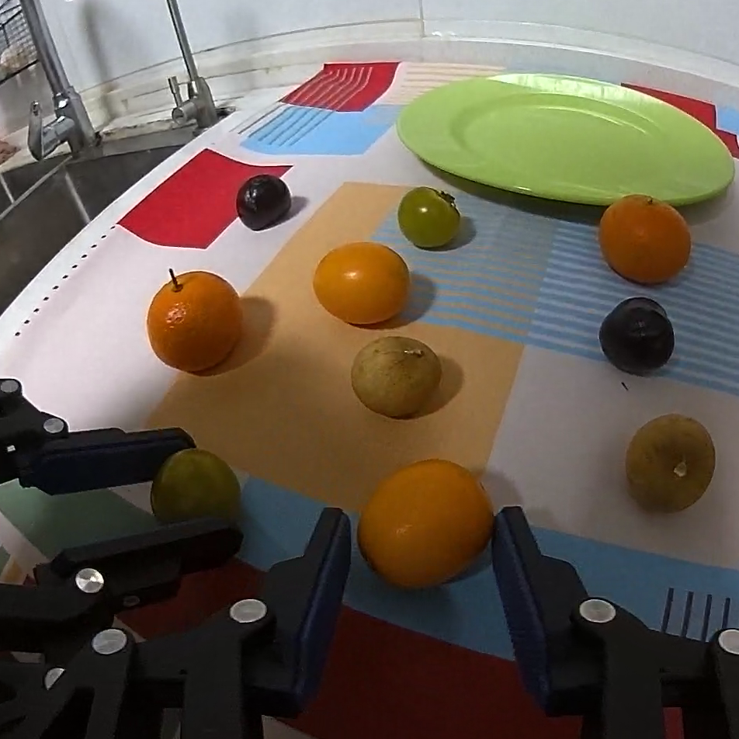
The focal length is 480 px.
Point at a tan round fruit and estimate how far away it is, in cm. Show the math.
Pixel: (397, 375)
Edges: (352, 362), (437, 390)
Apparent span = sqrt((437 - 352)^2 + (390 - 362)^2) = 89 px
Actual span: about 2.8 cm
Distance from the camera = focal length * actual span / apparent span = 480 * 2.8 / 89 = 15.1 cm
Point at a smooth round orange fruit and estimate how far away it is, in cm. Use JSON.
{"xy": [426, 522], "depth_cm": 10.7}
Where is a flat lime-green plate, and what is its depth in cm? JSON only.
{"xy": [570, 138], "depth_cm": 27.1}
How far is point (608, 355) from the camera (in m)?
0.158
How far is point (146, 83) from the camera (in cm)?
47.0
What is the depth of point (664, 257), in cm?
16.9
